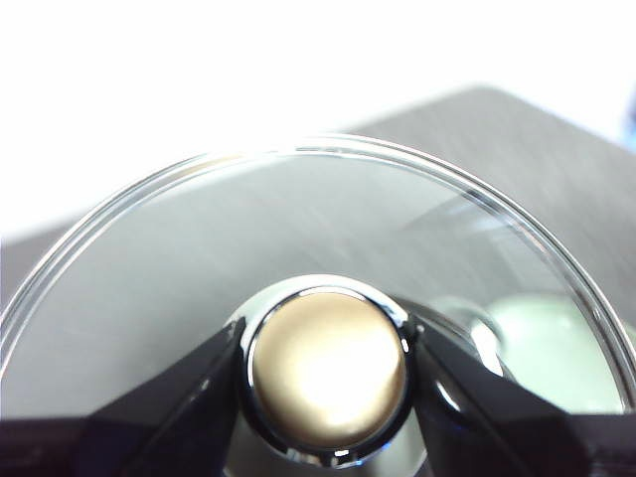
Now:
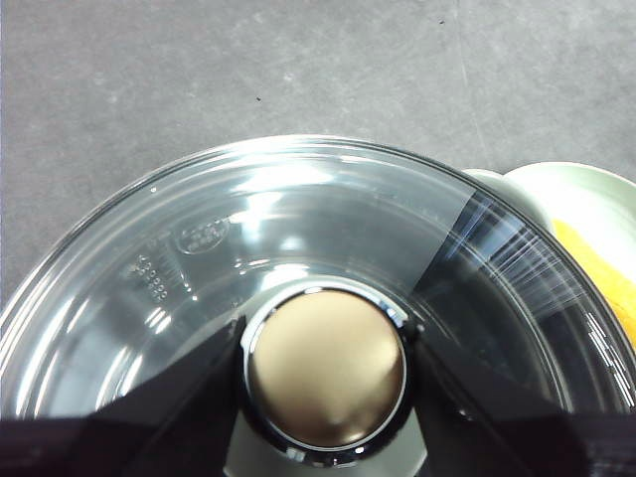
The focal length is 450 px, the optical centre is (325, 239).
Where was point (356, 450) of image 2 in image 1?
moved
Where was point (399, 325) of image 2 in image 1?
moved
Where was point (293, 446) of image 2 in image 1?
moved
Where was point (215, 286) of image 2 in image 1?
hidden
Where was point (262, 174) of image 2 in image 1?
hidden
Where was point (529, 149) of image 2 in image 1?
[521, 296]
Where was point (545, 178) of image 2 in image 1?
[532, 315]
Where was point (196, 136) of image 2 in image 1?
hidden
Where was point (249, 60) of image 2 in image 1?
[318, 246]
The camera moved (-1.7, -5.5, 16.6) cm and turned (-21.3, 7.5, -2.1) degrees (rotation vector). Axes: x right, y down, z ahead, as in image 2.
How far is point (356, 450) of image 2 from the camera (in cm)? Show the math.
Same point in image 1: it moved, so can't triangulate
Depth ≈ 10.4 cm
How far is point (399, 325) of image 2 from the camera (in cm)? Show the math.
Same point in image 1: it moved, so can't triangulate
Depth ≈ 11.5 cm
